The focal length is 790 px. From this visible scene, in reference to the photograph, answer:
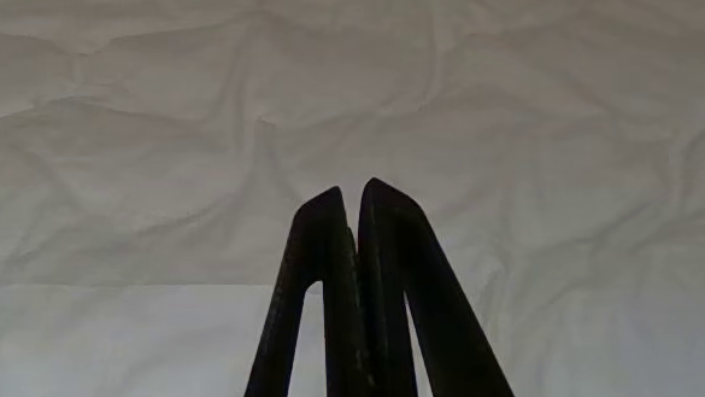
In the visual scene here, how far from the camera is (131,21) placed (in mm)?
696

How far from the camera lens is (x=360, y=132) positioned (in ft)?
1.876

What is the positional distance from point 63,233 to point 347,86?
254 mm

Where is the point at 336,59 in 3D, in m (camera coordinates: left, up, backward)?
(0.013, 0.113, -0.654)

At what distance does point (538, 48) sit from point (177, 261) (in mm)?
378

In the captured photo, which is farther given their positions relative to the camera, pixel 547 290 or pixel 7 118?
pixel 7 118

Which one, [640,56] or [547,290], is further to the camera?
[640,56]

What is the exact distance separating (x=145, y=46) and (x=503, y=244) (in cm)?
35.4

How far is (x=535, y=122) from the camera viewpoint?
1.933 feet

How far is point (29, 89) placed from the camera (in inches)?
23.58

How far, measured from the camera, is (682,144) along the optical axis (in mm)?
574

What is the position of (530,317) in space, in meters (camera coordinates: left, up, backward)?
(-0.098, -0.066, -0.438)

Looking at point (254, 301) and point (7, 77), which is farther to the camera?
point (7, 77)

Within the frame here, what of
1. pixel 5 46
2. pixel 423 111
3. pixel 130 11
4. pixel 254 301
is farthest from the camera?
pixel 130 11

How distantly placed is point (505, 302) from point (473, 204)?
0.278 ft

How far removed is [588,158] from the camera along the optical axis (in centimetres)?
55.6

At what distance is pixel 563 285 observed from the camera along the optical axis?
0.459 meters

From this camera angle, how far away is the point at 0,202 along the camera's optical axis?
0.491 meters

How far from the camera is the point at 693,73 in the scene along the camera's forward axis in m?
0.653

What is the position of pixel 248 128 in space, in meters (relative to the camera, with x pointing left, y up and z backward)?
(0.075, 0.050, -0.569)

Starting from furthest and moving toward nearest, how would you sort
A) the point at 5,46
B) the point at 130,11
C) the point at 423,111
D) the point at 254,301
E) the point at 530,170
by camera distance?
the point at 130,11 → the point at 5,46 → the point at 423,111 → the point at 530,170 → the point at 254,301

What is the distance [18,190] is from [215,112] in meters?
0.155

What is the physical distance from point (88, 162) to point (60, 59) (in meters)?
0.155
